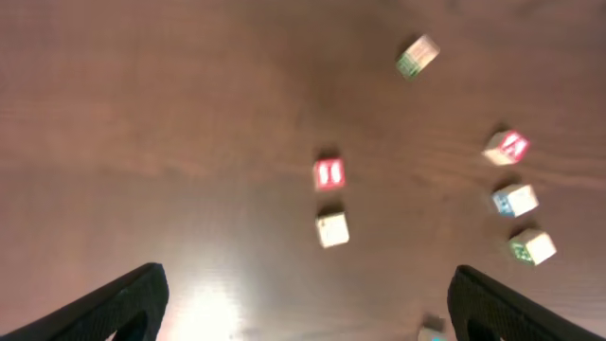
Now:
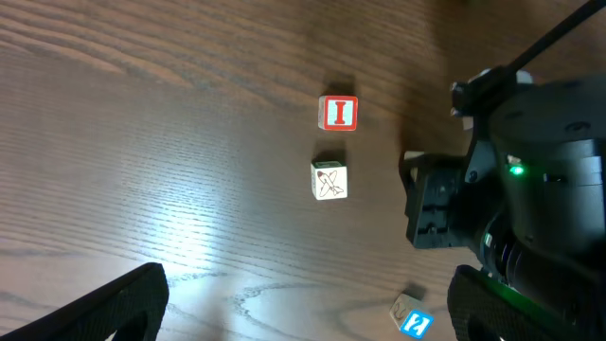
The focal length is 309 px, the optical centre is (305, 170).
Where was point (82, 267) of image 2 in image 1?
hidden
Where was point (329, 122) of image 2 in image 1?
[322, 182]
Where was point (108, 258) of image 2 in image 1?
hidden
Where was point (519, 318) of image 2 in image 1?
on the gripper
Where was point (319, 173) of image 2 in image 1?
[322, 224]
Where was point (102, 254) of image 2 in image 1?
hidden
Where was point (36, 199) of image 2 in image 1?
[97, 283]
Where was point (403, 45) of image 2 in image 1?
[369, 116]
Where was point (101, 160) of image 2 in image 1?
[148, 242]
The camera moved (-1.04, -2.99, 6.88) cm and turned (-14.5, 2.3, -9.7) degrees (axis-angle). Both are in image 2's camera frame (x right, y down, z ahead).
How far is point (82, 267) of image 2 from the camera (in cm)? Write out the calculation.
Same point in image 1: hidden, so can't triangulate
Depth by eye ≈ 30.6 cm
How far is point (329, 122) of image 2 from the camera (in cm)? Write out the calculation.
Same point in image 1: (322, 182)
Lens distortion: small
Corrected for the turn = (322, 182) rotated by (14.5, -2.3, 9.7) degrees = (314, 105)
Disparity in y = 105 - 122 = -17 px
Pixels from centre = 105 - 170 = -65 px
Depth = (focal length * move down - pixels from centre * move ahead) / disparity = (309 * (-2.99) - (-65) * 6.88) / (-17) = (-923.91 - (-447.2)) / (-17) = -476.71 / (-17) = 28.0 cm
